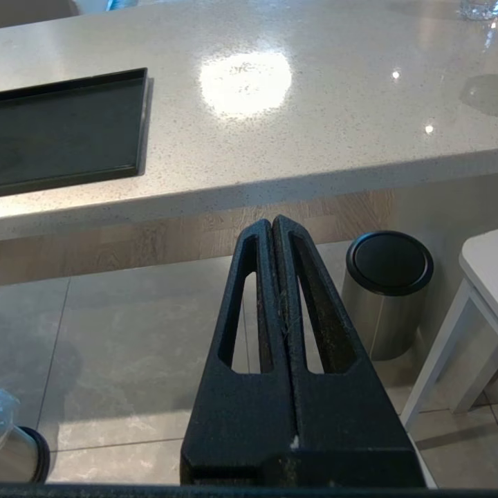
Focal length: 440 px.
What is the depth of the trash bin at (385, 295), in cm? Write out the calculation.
Real span ≈ 19.2 cm
Edge pixels: (343, 284), (422, 305)
Span in the image = √((422 - 343)² + (305 - 284)²) = 82 px
Distance = focal length × real span / span in the image = 440 × 19.2 / 82 = 103.0 cm
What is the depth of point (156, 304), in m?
1.420
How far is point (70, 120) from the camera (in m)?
0.633
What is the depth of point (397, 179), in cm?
51.4
